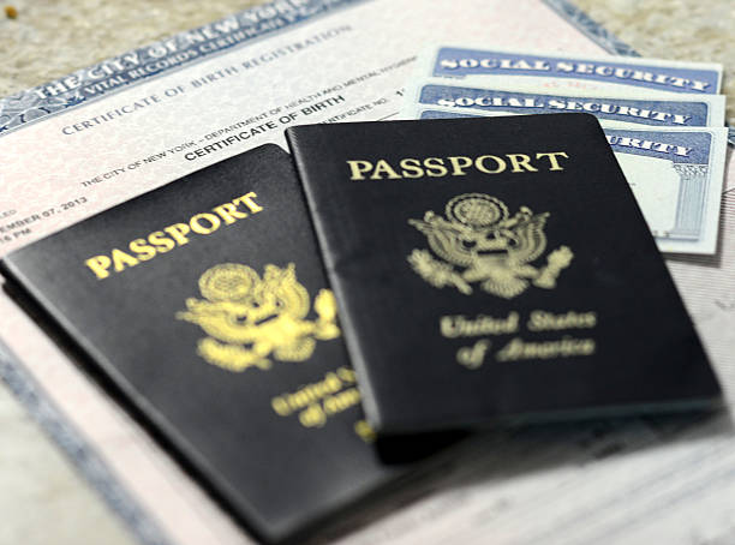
- the stack of cards @ (626,108) len: 10 centimeters.
- the passport cover @ (496,273) width across: 9 centimeters.
- the social security card @ (661,177) maximum length: 9 centimeters.
